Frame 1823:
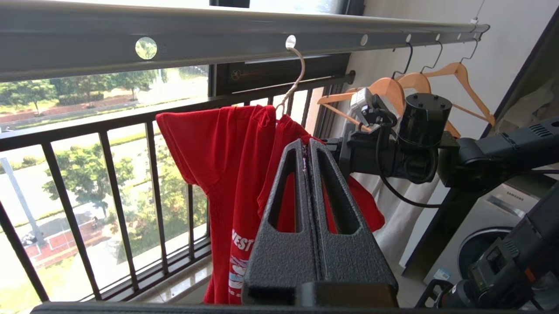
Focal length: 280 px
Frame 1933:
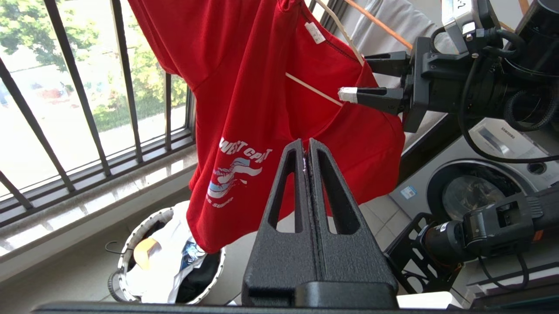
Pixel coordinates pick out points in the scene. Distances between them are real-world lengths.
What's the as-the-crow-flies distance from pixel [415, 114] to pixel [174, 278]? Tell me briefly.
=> That's roughly 0.95 meters.
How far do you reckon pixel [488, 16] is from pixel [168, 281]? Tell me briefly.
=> That's roughly 1.05 meters.
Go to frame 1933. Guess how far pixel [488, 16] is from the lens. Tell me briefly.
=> Estimated at 0.24 meters.
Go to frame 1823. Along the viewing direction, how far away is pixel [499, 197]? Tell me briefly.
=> Roughly 1.29 meters.
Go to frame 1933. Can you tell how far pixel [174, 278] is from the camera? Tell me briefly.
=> I'd estimate 0.96 meters.
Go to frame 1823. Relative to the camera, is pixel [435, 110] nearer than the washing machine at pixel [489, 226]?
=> yes
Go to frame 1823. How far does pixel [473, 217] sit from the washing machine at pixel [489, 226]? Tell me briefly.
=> Looks like 0.08 meters.
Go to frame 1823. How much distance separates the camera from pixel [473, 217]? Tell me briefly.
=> Roughly 1.41 meters from the viewpoint.
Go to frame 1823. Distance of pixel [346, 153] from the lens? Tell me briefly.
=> 0.41 meters, roughly.
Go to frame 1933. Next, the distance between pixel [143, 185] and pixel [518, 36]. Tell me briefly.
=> Close to 1.25 meters.
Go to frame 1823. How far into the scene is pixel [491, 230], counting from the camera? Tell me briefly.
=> Estimated at 1.37 meters.
